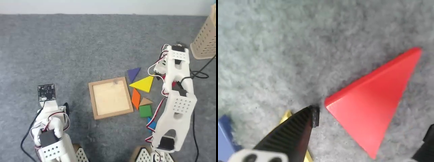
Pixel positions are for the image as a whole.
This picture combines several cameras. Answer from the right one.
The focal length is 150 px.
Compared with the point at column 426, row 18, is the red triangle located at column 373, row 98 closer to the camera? Nope.
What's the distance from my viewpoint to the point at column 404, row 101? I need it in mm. 110
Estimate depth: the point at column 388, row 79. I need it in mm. 102
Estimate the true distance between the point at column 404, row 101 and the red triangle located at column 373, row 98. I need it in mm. 23
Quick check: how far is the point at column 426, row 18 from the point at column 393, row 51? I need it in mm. 25
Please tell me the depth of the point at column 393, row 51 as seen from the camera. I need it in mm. 97
